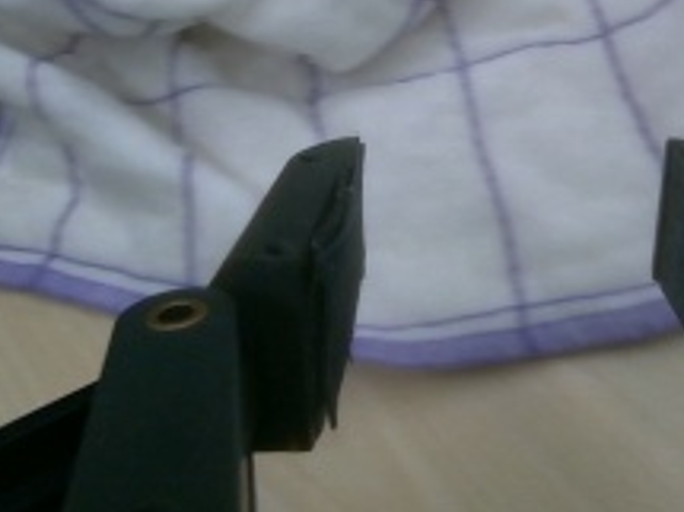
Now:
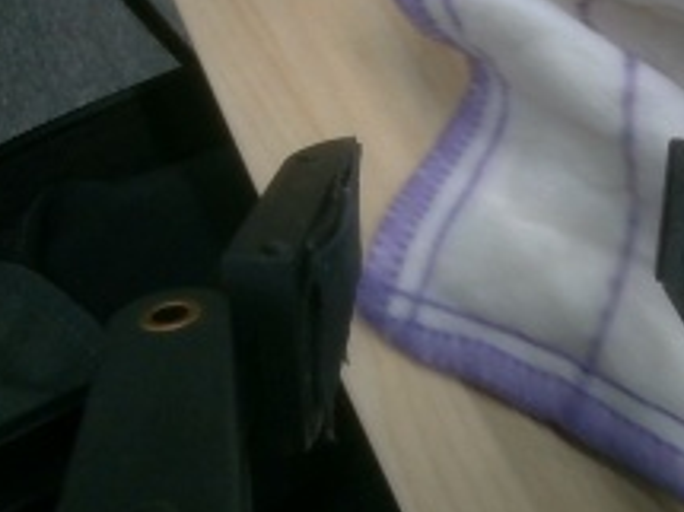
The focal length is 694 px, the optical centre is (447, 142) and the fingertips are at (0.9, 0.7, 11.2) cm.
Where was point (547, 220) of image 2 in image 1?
[32, 176]
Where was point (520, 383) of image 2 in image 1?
[6, 274]
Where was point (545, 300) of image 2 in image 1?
[25, 223]
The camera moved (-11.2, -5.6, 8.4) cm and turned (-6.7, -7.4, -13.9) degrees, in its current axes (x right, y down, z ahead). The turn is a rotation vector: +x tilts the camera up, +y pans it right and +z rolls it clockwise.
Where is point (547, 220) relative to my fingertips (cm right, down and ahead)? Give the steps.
In image 1: (32, 176)
Lens distortion: small
Corrected for the turn = (32, 176) rotated by (6.7, 7.4, 13.9) degrees = (155, 11)
Parallax in x = 155 - 547 = -392 px
Pixels from centre = 155 - 447 = -292 px
Depth = (focal length * move right - pixels from centre * move ahead) / parallax = (694 * (-11.2) - (-292) * 8.4) / (-392) = (-7772.8 - (-2452.8)) / (-392) = -5320 / (-392) = 13.6 cm
Right of the camera = (x - centre x) * depth / focal length = (547 - 447) * 13.6 / 694 = 2.0 cm
Down from the camera = (y - centre y) * depth / focal length = (220 - 142) * 13.6 / 694 = 1.5 cm
From the fingertips = (right, down, depth) - fingertips = (2.0, 1.5, 13.6) - (0.9, 0.7, 11.2) = (1.1, 0.8, 2.4) cm
Would the fingertips close on that exact spot? no
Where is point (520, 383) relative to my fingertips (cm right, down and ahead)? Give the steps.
In image 1: (6, 274)
Lens distortion: small
Corrected for the turn = (6, 274) rotated by (6.7, 7.4, 13.9) degrees = (117, 95)
Parallax in x = 117 - 520 = -403 px
Pixels from centre = 117 - 447 = -330 px
Depth = (focal length * move right - pixels from centre * move ahead) / parallax = (694 * (-11.2) - (-330) * 8.4) / (-403) = (-7772.8 - (-2772)) / (-403) = -5000.8 / (-403) = 12.4 cm
Right of the camera = (x - centre x) * depth / focal length = (520 - 447) * 12.4 / 694 = 1.3 cm
Down from the camera = (y - centre y) * depth / focal length = (383 - 142) * 12.4 / 694 = 4.3 cm
From the fingertips = (right, down, depth) - fingertips = (1.3, 4.3, 12.4) - (0.9, 0.7, 11.2) = (0.4, 3.6, 1.2) cm
Would the fingertips close on that exact spot? no
